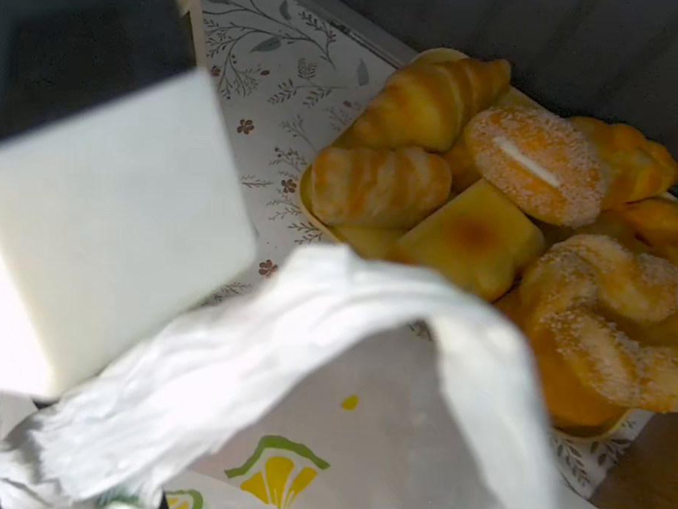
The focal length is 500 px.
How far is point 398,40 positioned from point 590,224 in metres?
0.254

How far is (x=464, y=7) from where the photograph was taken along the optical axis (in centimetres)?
54.9

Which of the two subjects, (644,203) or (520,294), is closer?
(520,294)

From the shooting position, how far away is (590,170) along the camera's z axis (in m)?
0.454

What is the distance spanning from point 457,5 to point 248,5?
0.201 meters

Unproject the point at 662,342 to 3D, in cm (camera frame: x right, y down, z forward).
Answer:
(19.6, 5.7, 41.4)

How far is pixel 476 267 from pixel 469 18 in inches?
9.44

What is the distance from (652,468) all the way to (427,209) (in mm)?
226

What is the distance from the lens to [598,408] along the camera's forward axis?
421 millimetres

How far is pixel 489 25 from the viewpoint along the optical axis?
547 mm

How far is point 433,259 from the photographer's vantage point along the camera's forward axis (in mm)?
438

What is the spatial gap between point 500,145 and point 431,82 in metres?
0.085

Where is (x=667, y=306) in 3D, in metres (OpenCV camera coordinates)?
(0.205, 0.037, 0.431)

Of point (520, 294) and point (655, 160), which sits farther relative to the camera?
point (655, 160)

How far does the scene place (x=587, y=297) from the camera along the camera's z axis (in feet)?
1.368

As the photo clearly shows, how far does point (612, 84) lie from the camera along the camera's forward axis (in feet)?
1.733

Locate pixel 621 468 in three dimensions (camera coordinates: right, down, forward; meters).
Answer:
(0.196, 0.151, 0.455)

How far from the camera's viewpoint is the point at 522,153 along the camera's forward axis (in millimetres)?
452

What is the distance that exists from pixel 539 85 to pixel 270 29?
0.837ft

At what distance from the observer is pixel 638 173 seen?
519mm
